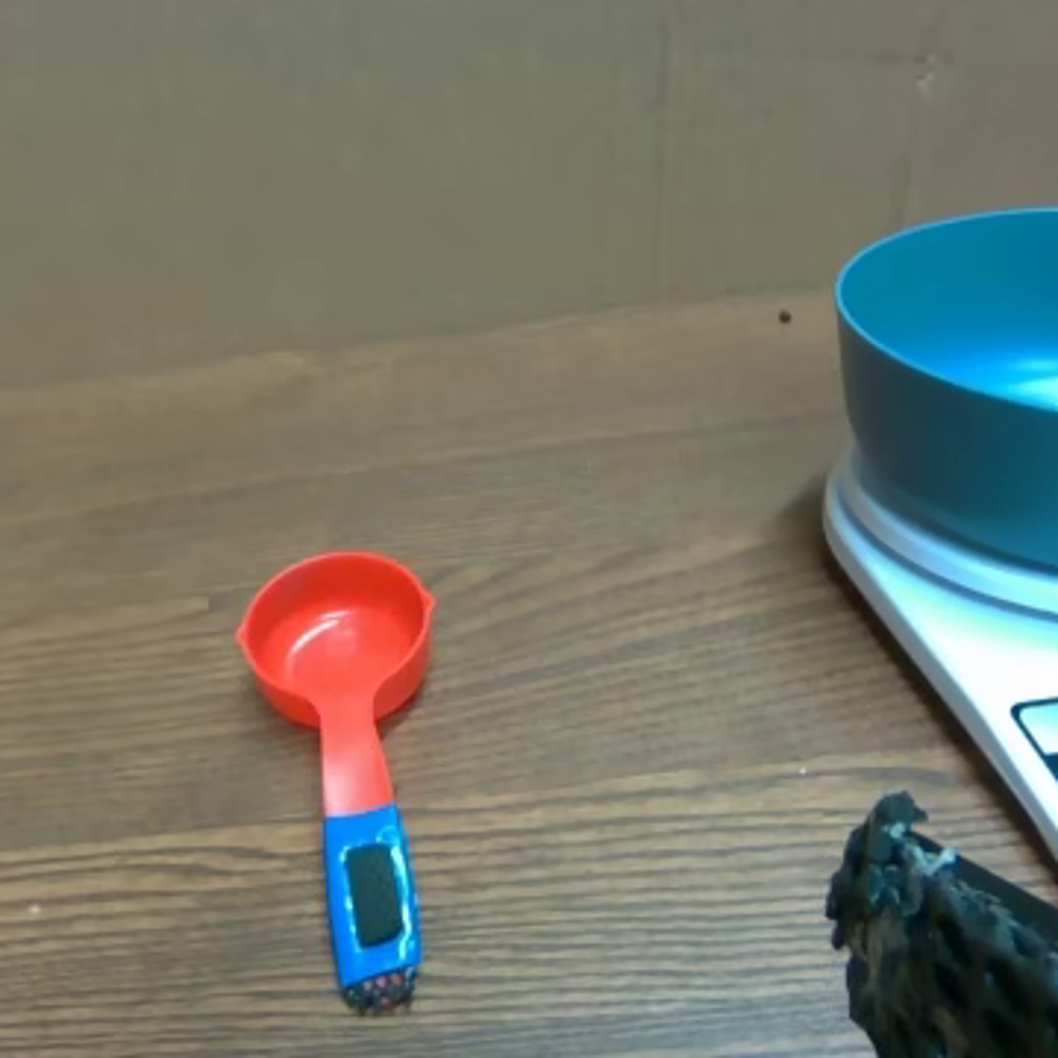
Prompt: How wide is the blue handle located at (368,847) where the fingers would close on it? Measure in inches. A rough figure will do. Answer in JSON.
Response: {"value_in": 1}

